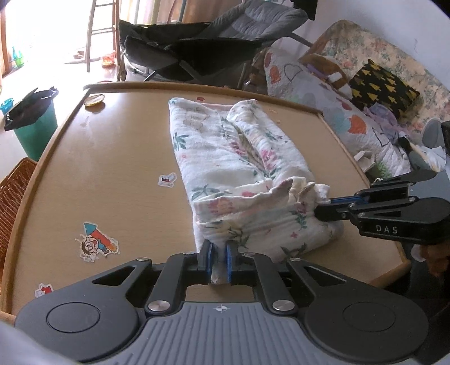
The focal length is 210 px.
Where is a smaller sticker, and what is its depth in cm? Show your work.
Location: (166, 180)
Edges: (158, 177), (175, 180)
Size in the image = √((175 − 158)² + (180 − 177)²) = 17 px
Physical size ≈ 1.8 cm
Distance from the camera = focal length × physical size ÷ size in the image = 210 × 1.8 ÷ 17 = 22.2 cm
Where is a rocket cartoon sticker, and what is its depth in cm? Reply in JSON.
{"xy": [97, 246], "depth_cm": 14.9}
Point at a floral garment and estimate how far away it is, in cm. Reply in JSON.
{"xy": [239, 168], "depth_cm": 19.6}
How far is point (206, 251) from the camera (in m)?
0.120
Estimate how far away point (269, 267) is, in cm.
9.0
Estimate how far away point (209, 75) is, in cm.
77.2
